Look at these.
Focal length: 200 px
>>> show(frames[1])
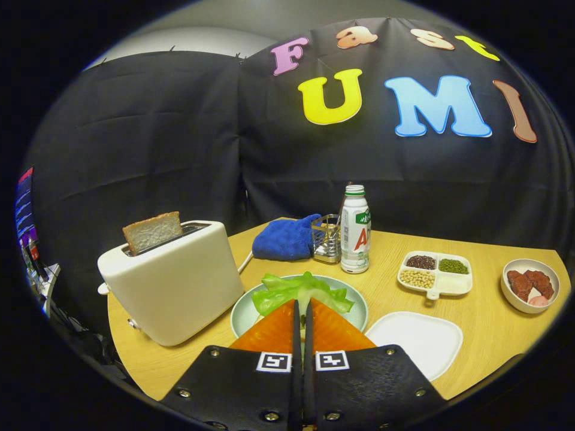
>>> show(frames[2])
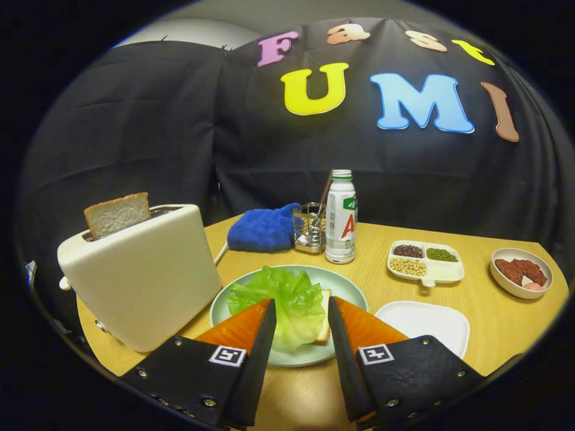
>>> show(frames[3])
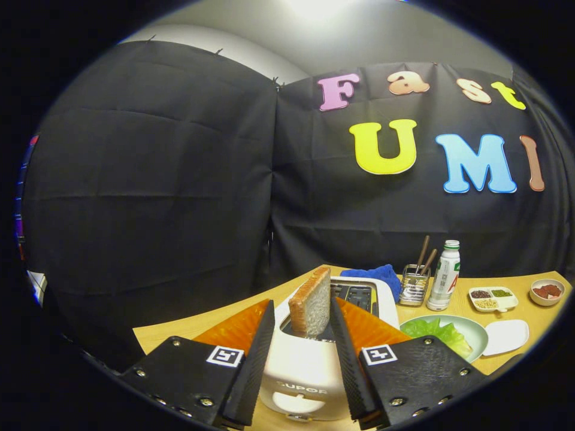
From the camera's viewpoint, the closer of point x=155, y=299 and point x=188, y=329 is point x=188, y=329.
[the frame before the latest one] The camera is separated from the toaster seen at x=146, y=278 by 16.5cm.
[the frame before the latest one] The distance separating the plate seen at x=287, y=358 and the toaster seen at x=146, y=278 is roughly 18.1cm.
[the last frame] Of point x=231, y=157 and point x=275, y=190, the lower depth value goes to point x=231, y=157.
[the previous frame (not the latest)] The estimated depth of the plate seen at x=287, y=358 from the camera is 15.1cm.
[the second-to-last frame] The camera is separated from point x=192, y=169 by 95.8cm.
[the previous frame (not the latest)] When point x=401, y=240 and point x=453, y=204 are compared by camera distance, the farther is point x=453, y=204.
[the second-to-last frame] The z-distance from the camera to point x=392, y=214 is 62.4cm.
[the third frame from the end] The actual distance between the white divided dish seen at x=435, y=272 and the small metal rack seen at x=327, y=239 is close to 26.6cm.
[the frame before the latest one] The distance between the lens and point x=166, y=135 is 77.4cm.
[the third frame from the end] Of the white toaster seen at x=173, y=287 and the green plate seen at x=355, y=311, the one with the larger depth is the green plate.
